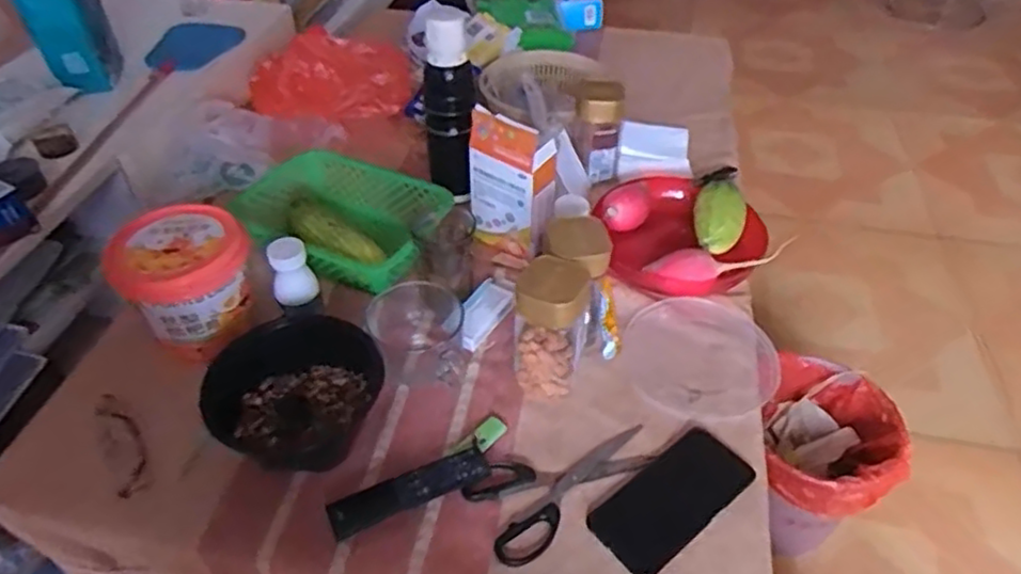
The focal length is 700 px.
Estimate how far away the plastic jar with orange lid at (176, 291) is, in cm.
77.2
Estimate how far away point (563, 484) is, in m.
0.677
